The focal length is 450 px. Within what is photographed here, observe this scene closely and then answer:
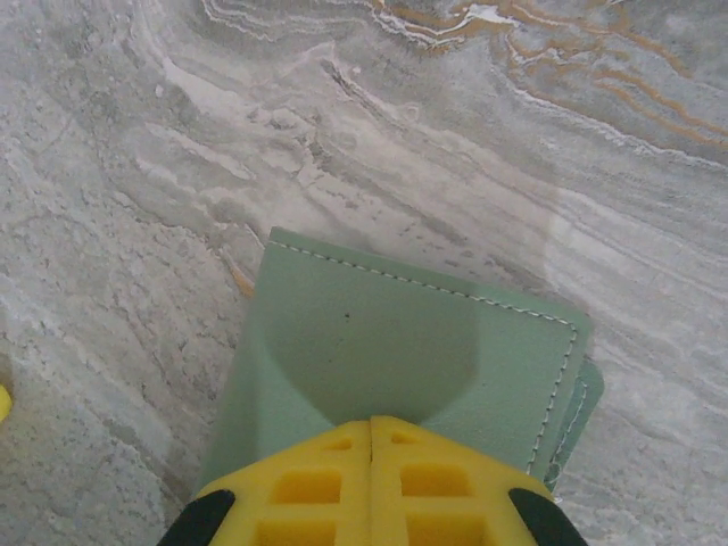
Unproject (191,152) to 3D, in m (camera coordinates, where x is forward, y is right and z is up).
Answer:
(0.116, -0.046, 0.032)

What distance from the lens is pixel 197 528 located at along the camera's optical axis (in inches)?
2.20

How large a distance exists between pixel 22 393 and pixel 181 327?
0.188 ft

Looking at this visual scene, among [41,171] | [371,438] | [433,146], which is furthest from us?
[41,171]

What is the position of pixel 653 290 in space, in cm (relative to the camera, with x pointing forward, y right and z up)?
(9.7, 6.4, -0.4)

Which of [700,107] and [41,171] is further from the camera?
[41,171]

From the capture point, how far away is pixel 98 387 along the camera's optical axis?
0.411ft

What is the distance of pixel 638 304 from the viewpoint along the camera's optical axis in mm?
98

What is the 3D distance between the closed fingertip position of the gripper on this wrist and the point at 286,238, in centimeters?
4.8

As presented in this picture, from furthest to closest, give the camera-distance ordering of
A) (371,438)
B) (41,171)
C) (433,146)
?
(41,171), (433,146), (371,438)

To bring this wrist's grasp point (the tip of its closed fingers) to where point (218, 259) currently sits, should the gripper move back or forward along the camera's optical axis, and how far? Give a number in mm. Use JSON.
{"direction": "forward", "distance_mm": 23}

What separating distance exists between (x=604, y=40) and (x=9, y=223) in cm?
16.3

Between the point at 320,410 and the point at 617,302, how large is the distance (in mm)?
70

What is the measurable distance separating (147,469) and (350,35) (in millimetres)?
128

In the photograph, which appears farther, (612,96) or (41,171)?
(41,171)

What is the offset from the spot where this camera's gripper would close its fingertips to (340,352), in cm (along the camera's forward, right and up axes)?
(0.2, -0.6, 1.9)

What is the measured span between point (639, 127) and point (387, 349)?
0.240ft

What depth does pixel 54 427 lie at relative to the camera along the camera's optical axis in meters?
0.129

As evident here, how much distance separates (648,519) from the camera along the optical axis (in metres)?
0.100

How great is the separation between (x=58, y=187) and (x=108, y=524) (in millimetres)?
98

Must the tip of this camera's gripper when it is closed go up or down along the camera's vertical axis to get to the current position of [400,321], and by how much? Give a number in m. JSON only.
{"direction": "up", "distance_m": 0.025}

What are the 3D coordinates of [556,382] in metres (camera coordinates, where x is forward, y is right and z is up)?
(0.087, 0.037, -0.021)

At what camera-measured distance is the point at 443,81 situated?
0.103m

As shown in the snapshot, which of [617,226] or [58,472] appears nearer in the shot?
[617,226]

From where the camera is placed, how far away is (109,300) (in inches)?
4.84

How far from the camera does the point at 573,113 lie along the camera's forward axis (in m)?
0.098

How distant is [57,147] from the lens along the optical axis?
0.123 metres
